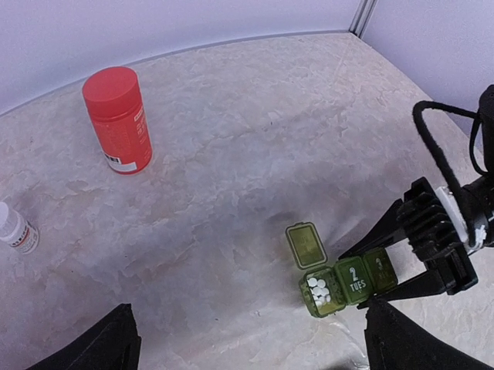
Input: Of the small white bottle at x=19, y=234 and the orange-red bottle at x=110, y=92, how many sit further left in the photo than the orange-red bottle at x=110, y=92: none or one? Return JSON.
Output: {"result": "one"}
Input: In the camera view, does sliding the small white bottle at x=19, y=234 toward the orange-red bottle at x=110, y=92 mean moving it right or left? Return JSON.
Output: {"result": "right"}
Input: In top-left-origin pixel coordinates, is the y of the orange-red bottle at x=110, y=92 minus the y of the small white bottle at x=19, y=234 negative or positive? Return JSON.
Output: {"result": "negative"}
